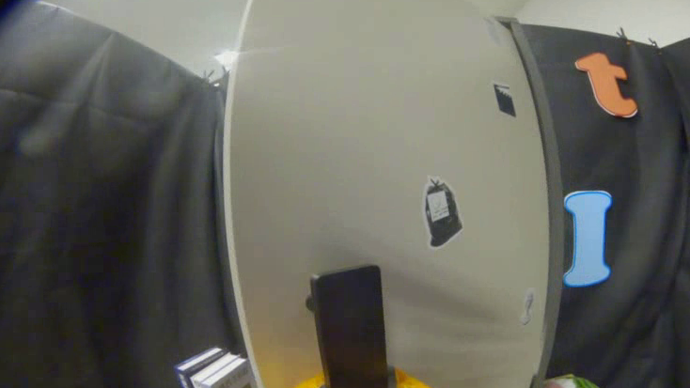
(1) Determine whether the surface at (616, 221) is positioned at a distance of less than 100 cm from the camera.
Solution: yes
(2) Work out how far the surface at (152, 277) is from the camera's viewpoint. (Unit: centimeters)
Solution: Maybe 76.5 cm.
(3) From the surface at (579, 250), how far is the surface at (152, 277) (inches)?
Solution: It comes to 48.9 in.
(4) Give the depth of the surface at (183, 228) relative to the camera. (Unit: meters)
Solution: Estimated at 0.919 m.
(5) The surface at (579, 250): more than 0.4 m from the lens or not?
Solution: yes
